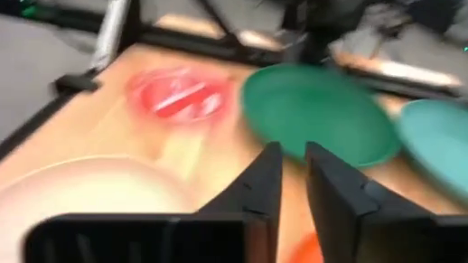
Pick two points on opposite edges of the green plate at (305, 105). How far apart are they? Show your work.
Actual size ≈ 23.6 cm
Opposite edges: (243, 106), (391, 123)
Size in pixels = sqrt((391 - 243)^2 + (123 - 106)^2) = 149 px
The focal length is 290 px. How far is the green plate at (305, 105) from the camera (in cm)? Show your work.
Depth = focal length * actual size / size in pixels = 290 * 23.6 / 149 = 45.9 cm
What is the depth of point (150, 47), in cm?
57.4
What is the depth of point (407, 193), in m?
0.393
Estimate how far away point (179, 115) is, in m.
0.428
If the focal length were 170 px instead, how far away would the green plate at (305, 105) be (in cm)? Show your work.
Depth = focal length * actual size / size in pixels = 170 * 23.6 / 149 = 26.9 cm
